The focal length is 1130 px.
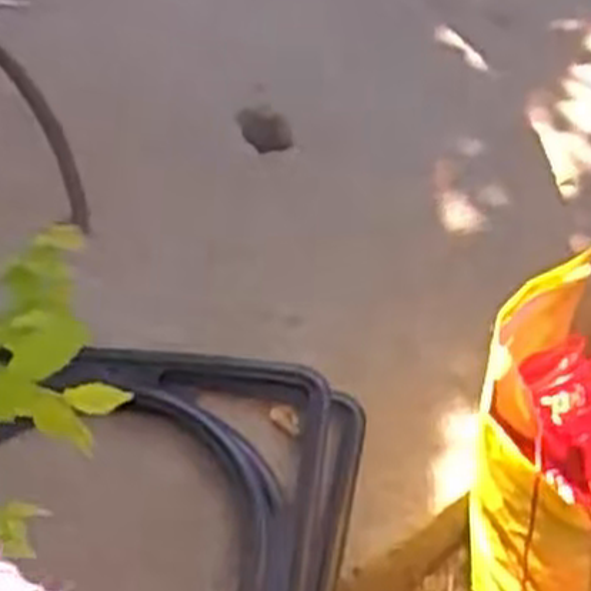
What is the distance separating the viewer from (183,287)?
94.8cm

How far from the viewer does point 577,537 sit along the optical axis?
0.568 meters

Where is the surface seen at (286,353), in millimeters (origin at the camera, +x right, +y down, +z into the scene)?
(-7, 44, 867)

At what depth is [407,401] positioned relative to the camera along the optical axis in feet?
2.710

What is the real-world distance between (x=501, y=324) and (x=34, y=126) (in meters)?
0.509

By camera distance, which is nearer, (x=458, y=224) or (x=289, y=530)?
(x=289, y=530)

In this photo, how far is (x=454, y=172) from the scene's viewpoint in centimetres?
103.7

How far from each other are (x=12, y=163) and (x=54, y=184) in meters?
0.048

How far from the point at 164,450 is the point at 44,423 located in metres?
0.396

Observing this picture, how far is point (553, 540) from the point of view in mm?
590

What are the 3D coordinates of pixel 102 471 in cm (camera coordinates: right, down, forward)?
(-13.4, 12.2, 79.0)

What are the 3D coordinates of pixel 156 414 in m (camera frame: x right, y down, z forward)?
(-0.098, 0.084, 0.802)

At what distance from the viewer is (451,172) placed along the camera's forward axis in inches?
40.76

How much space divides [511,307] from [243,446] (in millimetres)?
231

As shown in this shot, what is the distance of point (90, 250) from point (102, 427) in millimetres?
200

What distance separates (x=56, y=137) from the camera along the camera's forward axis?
99.8 cm

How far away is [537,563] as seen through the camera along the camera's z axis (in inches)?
24.38

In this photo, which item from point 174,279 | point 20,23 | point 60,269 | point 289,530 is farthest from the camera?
point 20,23

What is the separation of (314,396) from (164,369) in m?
0.110

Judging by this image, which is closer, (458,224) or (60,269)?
(60,269)

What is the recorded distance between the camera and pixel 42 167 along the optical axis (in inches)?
40.30

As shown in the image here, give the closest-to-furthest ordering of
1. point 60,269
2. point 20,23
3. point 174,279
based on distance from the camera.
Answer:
point 60,269
point 174,279
point 20,23
